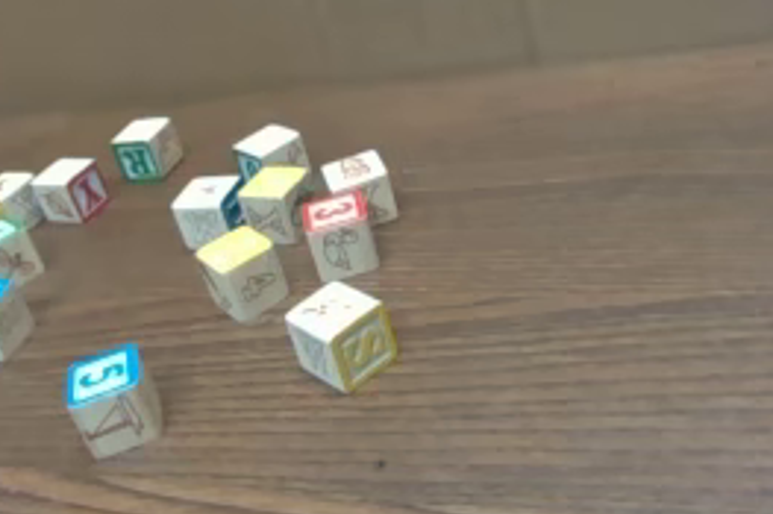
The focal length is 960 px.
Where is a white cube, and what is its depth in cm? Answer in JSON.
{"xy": [336, 321], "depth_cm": 39.0}
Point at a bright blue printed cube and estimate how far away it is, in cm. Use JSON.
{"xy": [116, 406], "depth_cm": 39.0}
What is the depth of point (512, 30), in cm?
63.3
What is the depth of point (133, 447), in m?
0.400
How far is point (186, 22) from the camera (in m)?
0.716
